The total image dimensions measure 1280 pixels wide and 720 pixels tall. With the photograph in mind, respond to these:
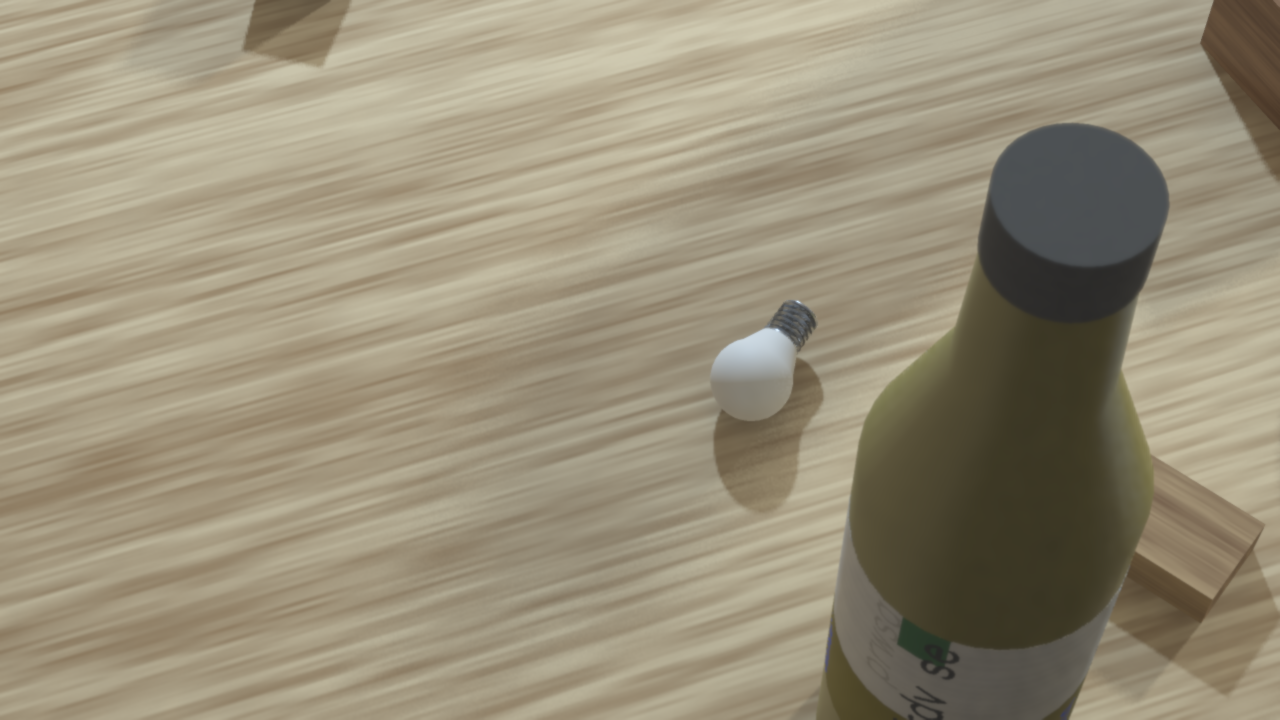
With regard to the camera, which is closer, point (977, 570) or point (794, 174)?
point (977, 570)

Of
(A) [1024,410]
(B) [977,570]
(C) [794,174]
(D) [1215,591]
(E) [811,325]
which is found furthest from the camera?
(C) [794,174]

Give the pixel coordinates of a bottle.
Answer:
(1006,457)

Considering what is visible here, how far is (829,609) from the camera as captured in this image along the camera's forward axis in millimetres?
593

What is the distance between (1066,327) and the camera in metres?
0.387

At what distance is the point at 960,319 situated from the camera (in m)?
0.413

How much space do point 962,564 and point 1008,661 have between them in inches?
1.47

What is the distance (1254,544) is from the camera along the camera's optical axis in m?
0.596

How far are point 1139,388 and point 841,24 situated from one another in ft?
0.503

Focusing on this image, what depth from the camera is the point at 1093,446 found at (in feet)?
1.383

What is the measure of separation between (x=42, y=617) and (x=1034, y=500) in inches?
11.35

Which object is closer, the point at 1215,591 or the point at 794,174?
the point at 1215,591

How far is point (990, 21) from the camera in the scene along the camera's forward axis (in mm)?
701

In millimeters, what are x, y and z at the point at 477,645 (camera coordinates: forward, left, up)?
(588, 42, -74)

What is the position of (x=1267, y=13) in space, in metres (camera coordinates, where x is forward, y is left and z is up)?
(0.657, -0.183, 0.101)

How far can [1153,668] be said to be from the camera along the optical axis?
0.584m

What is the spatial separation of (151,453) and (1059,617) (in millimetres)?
276

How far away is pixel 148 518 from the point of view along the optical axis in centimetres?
60.8
